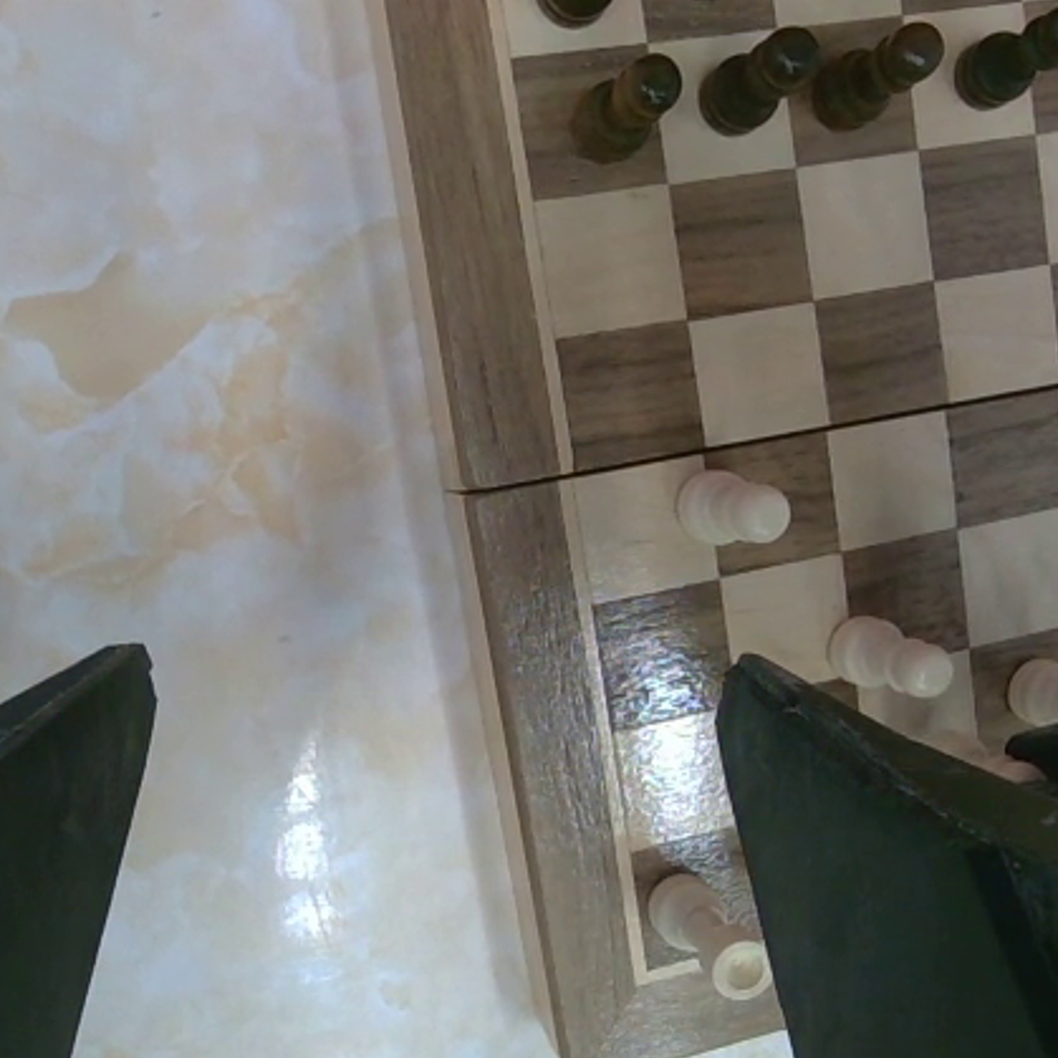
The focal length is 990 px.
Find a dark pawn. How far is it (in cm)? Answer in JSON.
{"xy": [743, 92], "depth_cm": 20.1}
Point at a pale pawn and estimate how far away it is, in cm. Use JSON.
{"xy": [725, 508], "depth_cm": 20.2}
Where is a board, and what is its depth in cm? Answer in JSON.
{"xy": [933, 324], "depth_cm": 22.6}
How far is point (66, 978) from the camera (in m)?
0.12
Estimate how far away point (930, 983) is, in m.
0.08
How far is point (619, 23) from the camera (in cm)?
20.9
